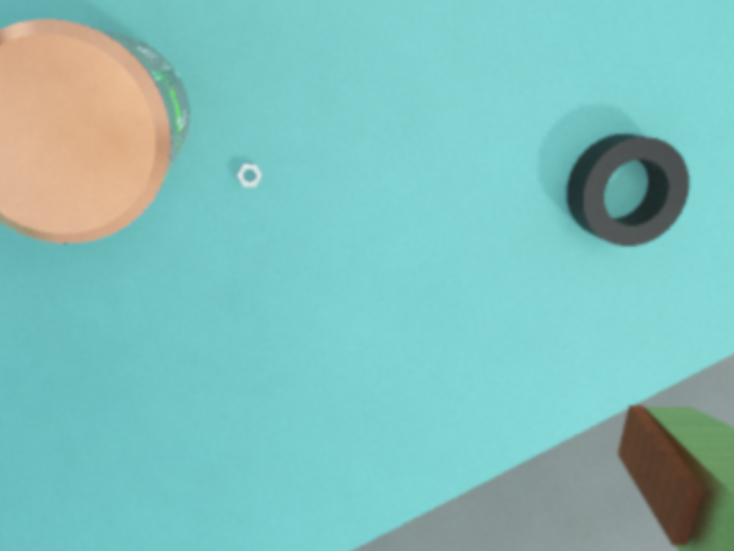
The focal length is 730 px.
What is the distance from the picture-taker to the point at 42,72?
20.5cm

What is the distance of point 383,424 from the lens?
39.4cm

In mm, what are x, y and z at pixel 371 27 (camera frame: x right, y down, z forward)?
(1, -112, 336)

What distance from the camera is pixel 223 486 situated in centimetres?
38.7

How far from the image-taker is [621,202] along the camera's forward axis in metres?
0.382

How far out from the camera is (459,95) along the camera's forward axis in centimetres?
35.2

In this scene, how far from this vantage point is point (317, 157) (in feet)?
1.141

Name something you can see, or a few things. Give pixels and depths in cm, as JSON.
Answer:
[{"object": "can", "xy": [64, 128], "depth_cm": 21.0}]

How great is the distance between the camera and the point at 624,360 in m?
0.408

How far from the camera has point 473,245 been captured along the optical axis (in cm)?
37.4

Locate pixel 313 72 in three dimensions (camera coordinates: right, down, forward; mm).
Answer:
(-25, -93, 337)

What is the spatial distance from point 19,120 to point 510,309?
260mm
